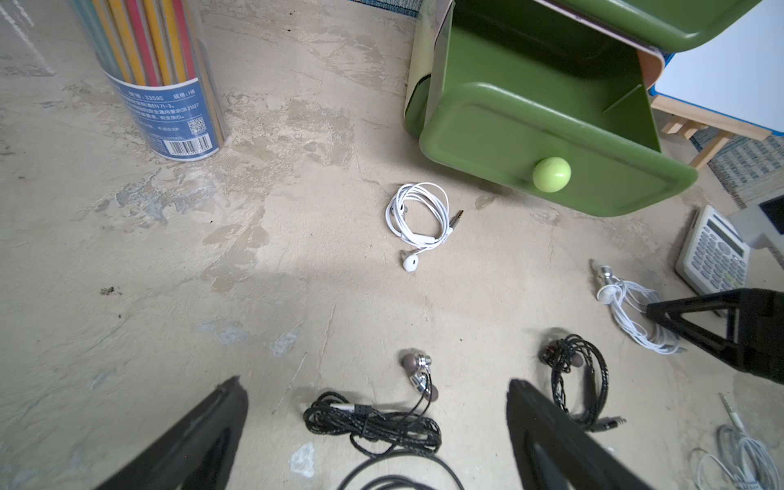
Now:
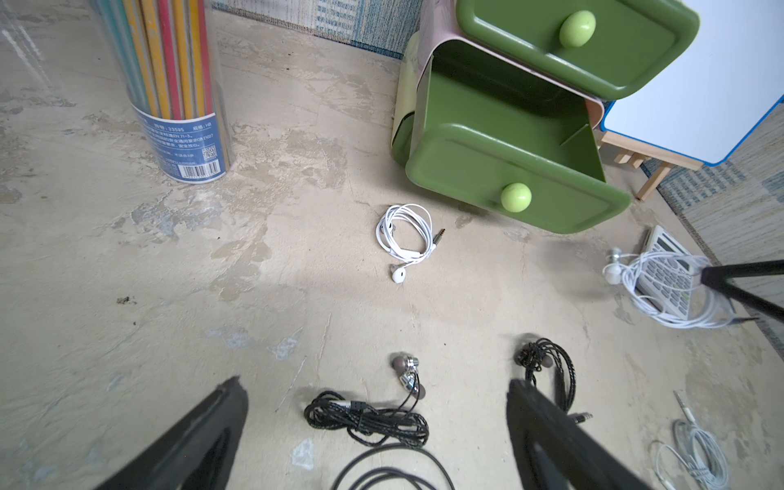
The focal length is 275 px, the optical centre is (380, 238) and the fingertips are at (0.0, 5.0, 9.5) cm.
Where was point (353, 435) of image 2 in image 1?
[355, 443]
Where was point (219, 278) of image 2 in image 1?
[212, 266]
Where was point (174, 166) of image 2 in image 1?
[159, 142]
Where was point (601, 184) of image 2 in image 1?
[660, 156]
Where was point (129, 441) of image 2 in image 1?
[114, 444]
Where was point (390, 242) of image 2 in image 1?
[401, 226]
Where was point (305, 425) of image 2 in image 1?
[305, 429]
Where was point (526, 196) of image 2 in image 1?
[565, 173]
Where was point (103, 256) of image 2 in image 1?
[86, 242]
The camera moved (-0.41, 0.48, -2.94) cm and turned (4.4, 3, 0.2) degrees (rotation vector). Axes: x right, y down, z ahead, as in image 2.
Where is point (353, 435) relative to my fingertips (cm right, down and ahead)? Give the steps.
In image 1: (355, 443)
Lens distortion: small
With the camera's turn undone = (355, 443) rotated by (-4.4, -3, -0.2) degrees = (339, 480)
Shift in y = 480 − 435 = 45 px
Pixels from centre = 480 − 238 = 242 px
Depth = (focal length × move down − pixels from centre × move ahead) / shift = (275 × 0.48 − 242 × (-2.94)) / 45 = (132 − (-711.48)) / 45 = 843.48 / 45 = 18.7 cm
Right of the camera ≈ -1.8 cm
Down from the camera ≈ 12.6 cm
From the fingertips = (right, down, depth) − fingertips = (-1.8, 12.6, 18.7) − (0.0, 5.0, 9.5) = (-1.8, 7.6, 9.2) cm
Between the fingers? no
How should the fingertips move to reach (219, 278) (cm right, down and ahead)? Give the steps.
In image 1: (212, 266)
Lens distortion: small
With the camera's turn undone = (212, 266) rotated by (-4.4, -3, -0.2) degrees = (190, 290)
Shift in x = 190 − 219 = -29 px
Pixels from centre = 190 − 380 = -190 px
Depth = (focal length × move right − pixels from centre × move ahead) / shift = (275 × (-0.41) − (-190) × (-2.94)) / (-29) = (-112.75 − 558.6) / (-29) = -671.35 / (-29) = 23.2 cm
Right of the camera ≈ -13.5 cm
Down from the camera ≈ 3.2 cm
From the fingertips = (right, down, depth) − fingertips = (-13.5, 3.2, 23.2) − (0.0, 5.0, 9.5) = (-13.5, -1.8, 13.7) cm
Between the fingers? no
